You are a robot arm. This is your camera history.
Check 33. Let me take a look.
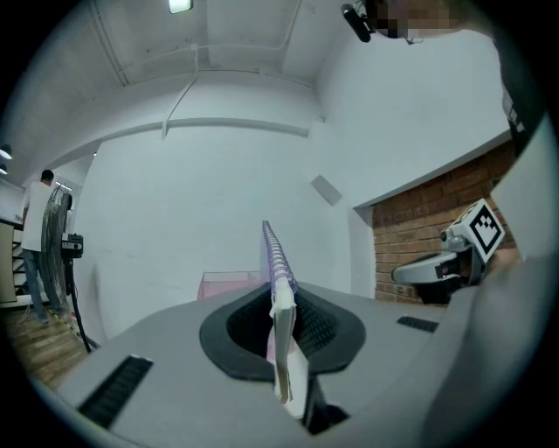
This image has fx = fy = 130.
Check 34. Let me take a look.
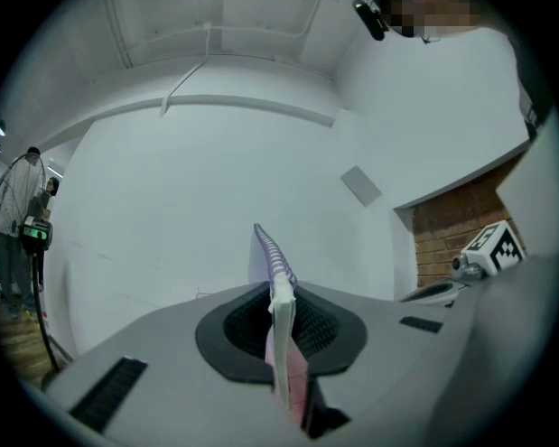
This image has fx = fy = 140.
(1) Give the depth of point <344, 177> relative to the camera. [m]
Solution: 0.718 m
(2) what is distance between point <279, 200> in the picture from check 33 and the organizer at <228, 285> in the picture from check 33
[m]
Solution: 0.579 m
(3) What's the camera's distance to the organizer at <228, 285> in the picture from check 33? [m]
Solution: 0.595 m
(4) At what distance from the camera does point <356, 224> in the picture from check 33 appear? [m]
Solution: 0.772 m
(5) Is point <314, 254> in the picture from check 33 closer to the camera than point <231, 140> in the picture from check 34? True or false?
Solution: False
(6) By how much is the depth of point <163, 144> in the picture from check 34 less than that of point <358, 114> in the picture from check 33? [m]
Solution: 0.111 m
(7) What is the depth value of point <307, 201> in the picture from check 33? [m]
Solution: 0.901 m
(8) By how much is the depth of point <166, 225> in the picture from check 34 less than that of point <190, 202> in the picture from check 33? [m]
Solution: 0.246 m
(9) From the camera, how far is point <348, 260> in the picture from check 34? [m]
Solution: 0.640 m
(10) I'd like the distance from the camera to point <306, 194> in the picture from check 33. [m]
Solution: 0.912 m
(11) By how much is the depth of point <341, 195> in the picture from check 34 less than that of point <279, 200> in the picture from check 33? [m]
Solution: 0.133 m
